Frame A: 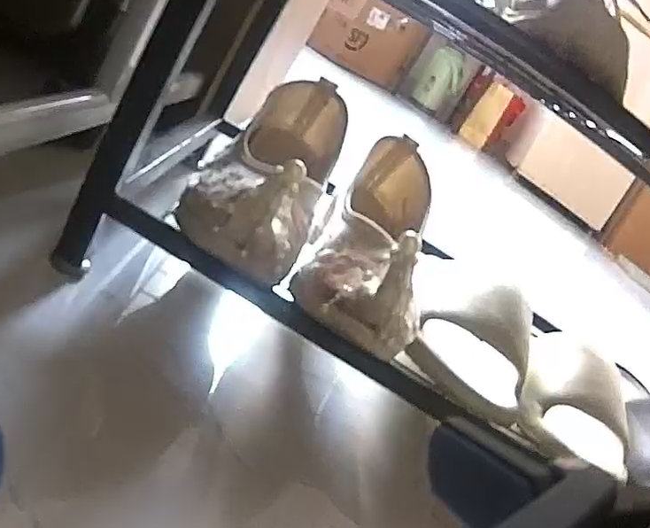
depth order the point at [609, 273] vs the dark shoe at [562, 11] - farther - The point at [609, 273]
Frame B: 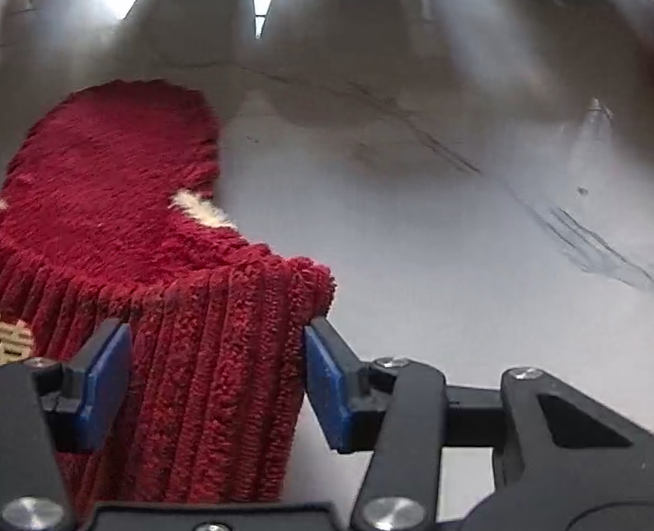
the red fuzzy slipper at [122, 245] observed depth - 20.9 cm
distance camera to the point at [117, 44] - 31.9 cm
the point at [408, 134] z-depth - 28.0 cm
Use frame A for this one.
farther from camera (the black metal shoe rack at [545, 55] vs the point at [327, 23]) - The point at [327, 23]
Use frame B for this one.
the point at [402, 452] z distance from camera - 7.5 cm
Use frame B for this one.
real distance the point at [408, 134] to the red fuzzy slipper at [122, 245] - 14.1 cm
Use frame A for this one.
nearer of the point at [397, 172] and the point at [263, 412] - The point at [263, 412]
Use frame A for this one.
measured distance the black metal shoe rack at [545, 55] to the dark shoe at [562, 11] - 3.4 cm
